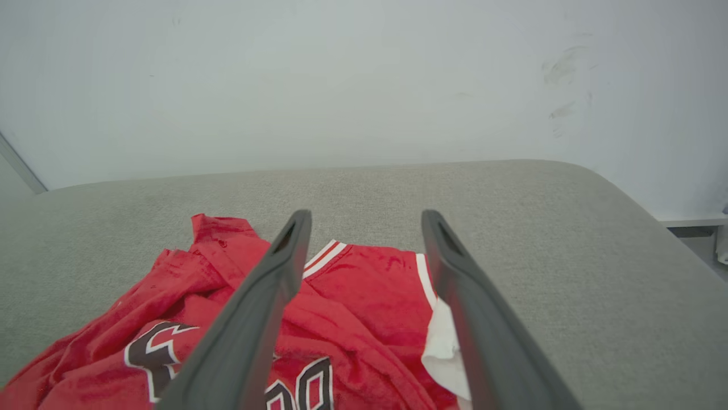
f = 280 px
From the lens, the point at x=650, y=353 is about 19.7 centimetres away.
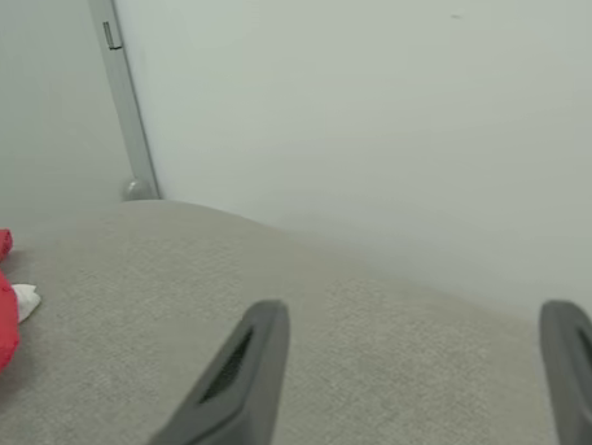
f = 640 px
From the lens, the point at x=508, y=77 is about 51.9 centimetres away.
